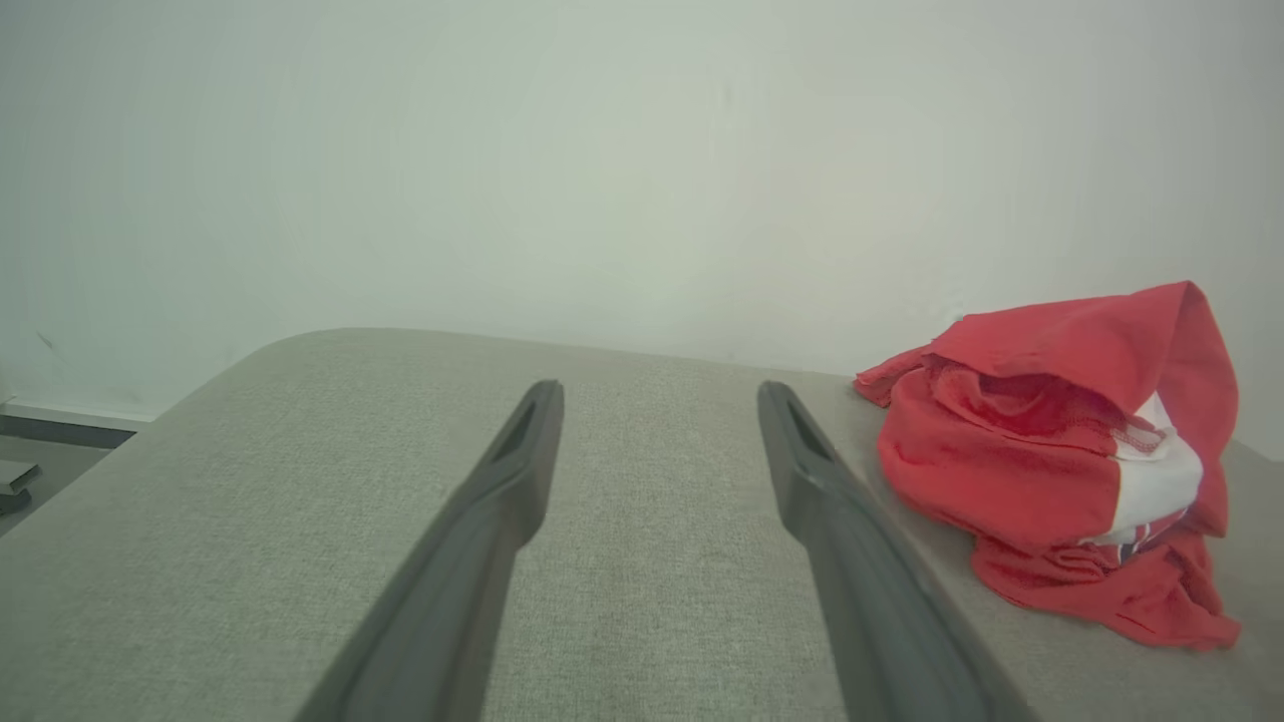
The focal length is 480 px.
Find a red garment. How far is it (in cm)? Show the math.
Pixel: (1058, 427)
Edge pixels: (1033, 306), (1081, 615)
Span in the image = sqrt((1081 - 1033)^2 + (615 - 306)^2) = 313 px
True span: about 17.4 cm
Distance = focal length * true span / span in the image = 480 * 17.4 / 313 = 26.7 cm
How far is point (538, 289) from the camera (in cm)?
60.8
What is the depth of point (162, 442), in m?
0.289
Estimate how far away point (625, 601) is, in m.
0.226
